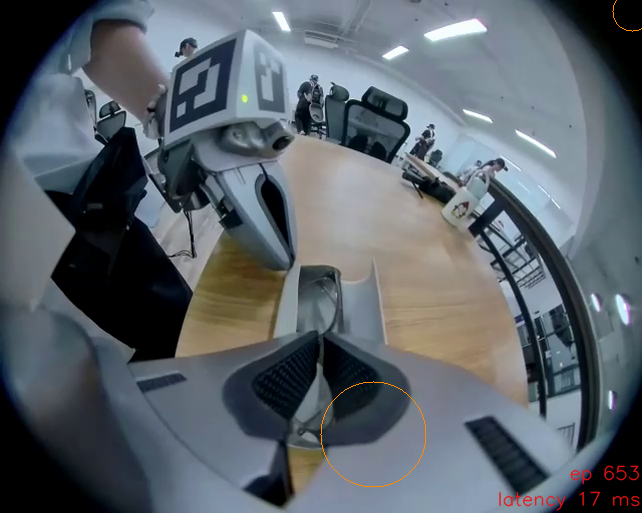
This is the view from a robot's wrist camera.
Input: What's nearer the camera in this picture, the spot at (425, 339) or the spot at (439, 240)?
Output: The spot at (425, 339)
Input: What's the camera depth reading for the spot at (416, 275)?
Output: 23.2 cm
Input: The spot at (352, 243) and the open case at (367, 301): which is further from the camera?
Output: The spot at (352, 243)
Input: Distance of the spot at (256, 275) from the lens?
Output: 16.0 cm
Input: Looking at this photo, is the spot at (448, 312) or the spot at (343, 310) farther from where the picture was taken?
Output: The spot at (448, 312)
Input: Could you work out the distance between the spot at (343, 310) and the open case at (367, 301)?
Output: 3.6 cm
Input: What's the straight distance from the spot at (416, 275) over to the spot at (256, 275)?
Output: 24.6 cm
